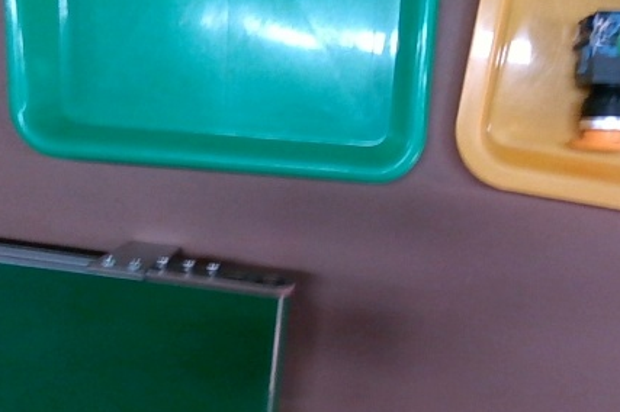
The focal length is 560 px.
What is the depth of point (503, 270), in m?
0.376
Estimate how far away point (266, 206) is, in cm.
37.1
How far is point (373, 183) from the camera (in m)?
0.345
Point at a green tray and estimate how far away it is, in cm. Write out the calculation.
Position in the image: (243, 28)
Edge pixels: (7, 32), (434, 32)
Apparent span = 434 - 7 = 427 px
True span ≈ 25.2 cm
Distance from the camera = focal length · true span / apparent span = 560 · 25.2 / 427 = 33.0 cm
